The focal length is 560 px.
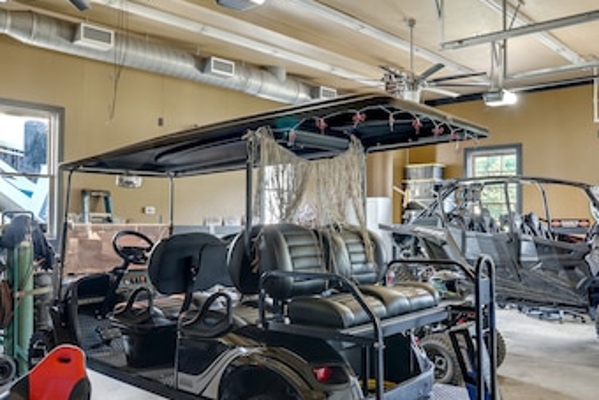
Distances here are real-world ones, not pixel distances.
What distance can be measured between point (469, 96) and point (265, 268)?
28.7 ft

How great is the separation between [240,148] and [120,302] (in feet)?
6.66

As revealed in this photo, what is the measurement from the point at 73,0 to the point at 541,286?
223 inches

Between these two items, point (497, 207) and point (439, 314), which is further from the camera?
point (497, 207)

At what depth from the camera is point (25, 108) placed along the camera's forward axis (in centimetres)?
700

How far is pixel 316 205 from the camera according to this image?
3349mm

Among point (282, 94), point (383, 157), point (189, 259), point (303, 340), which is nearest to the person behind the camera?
point (303, 340)

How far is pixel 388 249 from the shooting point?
13.1 feet

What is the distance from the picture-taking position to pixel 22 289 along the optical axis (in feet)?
16.2

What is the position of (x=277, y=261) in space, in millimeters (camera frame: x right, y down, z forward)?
(-124, 349, 3133)

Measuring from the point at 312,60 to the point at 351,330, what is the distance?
6084mm

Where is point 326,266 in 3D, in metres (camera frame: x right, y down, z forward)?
(0.17, 0.42, 3.44)

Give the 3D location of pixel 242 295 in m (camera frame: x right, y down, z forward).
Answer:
(-0.36, 0.60, 3.48)

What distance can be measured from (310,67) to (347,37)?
3.69ft

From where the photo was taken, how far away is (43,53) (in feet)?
23.5

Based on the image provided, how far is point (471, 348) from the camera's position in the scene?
2.81m

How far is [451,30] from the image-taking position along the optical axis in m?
7.23

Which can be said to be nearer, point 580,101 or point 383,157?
point 580,101

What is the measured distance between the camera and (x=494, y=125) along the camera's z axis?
10.5 metres

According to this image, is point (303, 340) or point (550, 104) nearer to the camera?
point (303, 340)

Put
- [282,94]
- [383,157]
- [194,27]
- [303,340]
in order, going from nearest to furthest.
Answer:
1. [303,340]
2. [194,27]
3. [282,94]
4. [383,157]

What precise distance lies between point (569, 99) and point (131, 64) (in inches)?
285

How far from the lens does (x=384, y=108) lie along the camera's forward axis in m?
2.78
